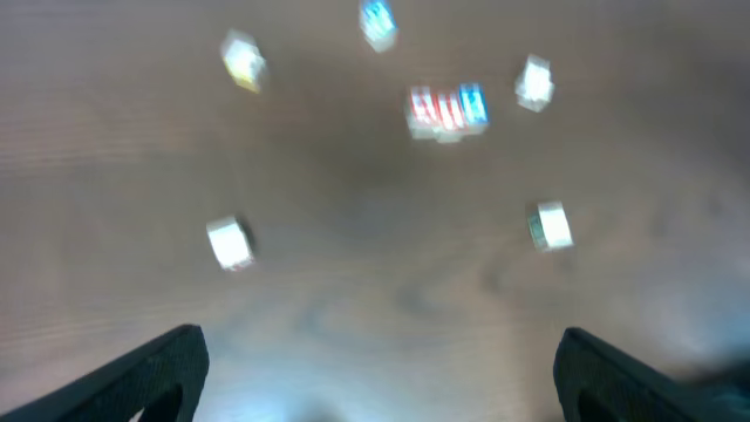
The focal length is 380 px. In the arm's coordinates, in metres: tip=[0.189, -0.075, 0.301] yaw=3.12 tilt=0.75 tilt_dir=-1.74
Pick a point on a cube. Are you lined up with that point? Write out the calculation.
Cube: at (227, 238)
Spot straight below the gripper: (333, 327)
Offset right in the image ≈ -0.108 m
Offset up in the image ≈ 0.083 m
Image right, in the arm's axes = (cos(yaw), sin(yaw)) = (cos(3.12), sin(3.12)) = (-1.000, 0.022)
Image up, in the arm's axes = (-sin(yaw), cos(yaw)) = (-0.022, -1.000)
Move = offset right × image right + offset up × image up = -0.108 × (-1.000, 0.022) + 0.083 × (-0.022, -1.000) = (0.106, -0.085) m
New position = tip + move = (0.189, -0.075) + (0.106, -0.085) = (0.295, -0.160) m
Length of the move = √(0.106² + (-0.085)²) = 0.136 m
Lined up (within 0.02 m)? 0.136 ≥ 0.02, so no
